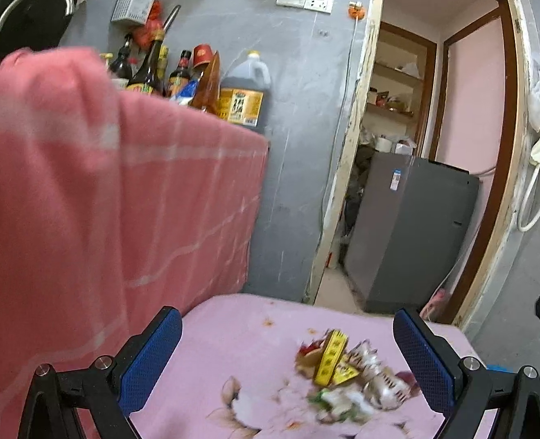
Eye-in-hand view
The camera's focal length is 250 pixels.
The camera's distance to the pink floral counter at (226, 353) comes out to 0.24 m.
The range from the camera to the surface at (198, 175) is 0.23 m.
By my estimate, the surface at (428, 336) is 0.07 m from the camera.
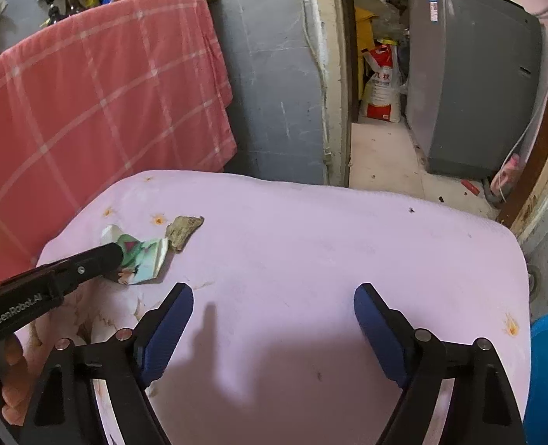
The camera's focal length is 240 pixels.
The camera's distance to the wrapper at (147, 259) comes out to 0.15 m.
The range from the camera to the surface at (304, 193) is 0.19 m.
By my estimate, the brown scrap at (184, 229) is 0.17 m from the camera.
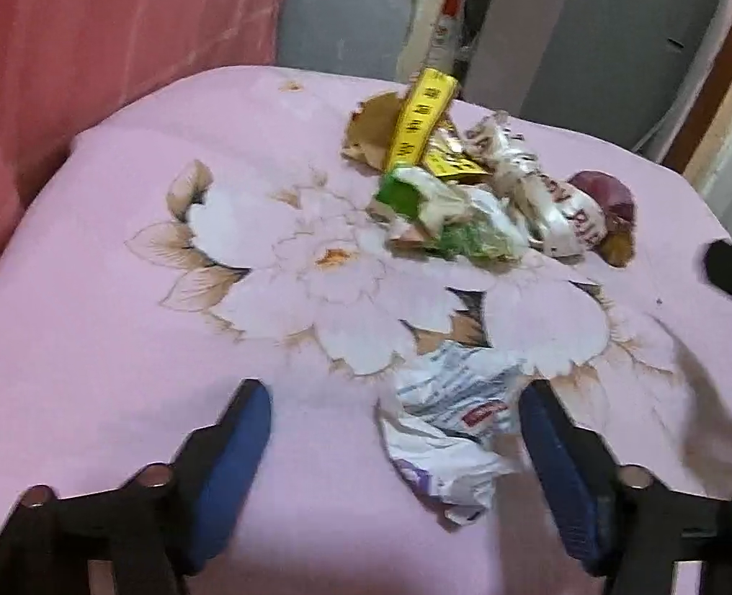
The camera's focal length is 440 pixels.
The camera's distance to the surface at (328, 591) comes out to 0.09 m.
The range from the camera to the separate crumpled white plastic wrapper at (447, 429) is 0.12 m.
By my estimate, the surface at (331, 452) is 0.11 m from the camera.
